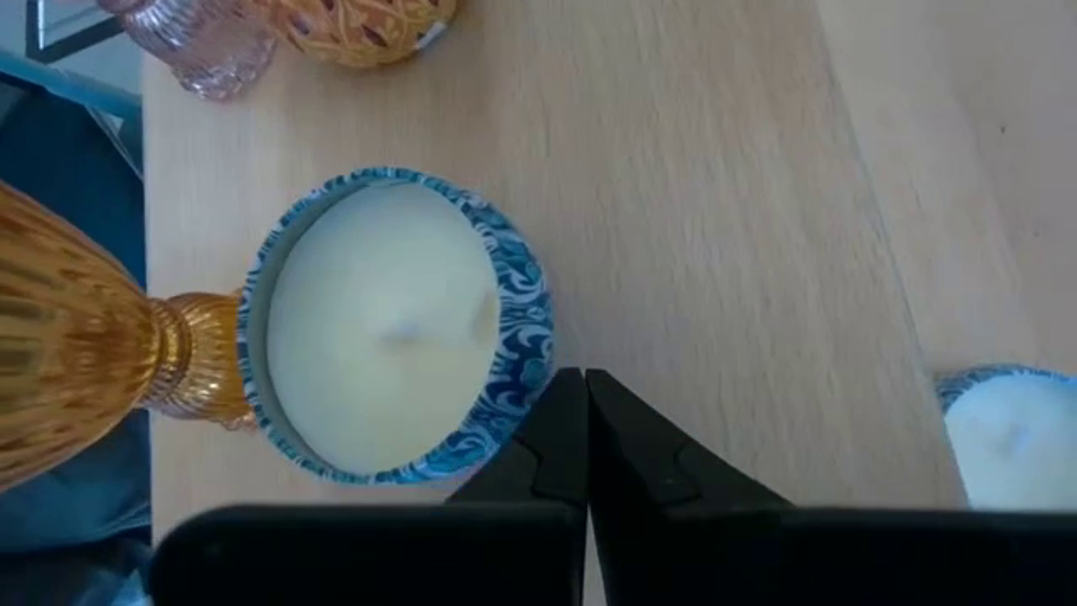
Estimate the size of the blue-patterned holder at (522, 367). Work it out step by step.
Physical span: about 6.3 cm
Opposite edges: (238, 325), (552, 325)
Apparent span = 552 - 238 = 314 px
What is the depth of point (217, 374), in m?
0.125
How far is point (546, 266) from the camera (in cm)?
12.7
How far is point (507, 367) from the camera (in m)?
0.095
